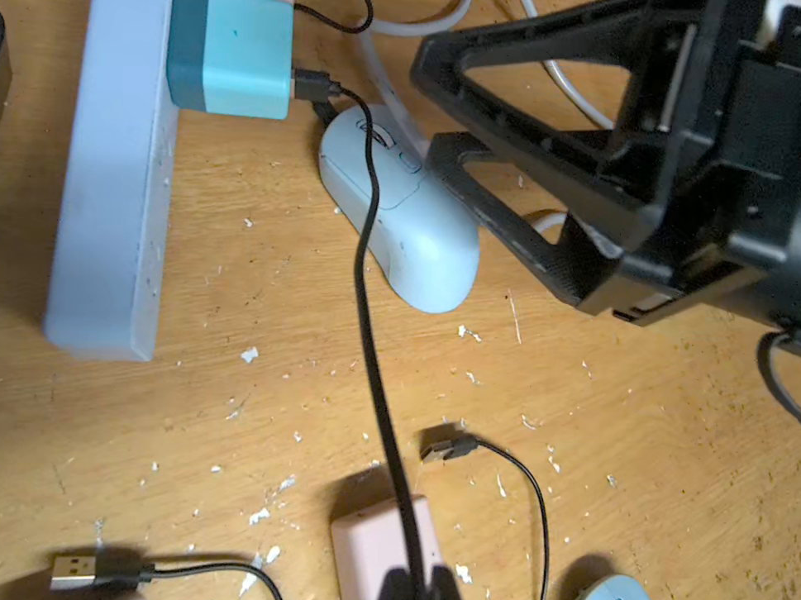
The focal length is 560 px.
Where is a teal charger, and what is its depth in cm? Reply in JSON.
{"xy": [231, 35], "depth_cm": 20.9}
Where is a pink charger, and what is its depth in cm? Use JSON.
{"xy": [368, 534], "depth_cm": 22.6}
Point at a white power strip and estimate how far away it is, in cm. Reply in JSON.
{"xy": [103, 300], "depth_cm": 17.3}
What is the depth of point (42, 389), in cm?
19.8
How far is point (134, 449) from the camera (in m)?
0.209
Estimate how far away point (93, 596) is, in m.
0.191
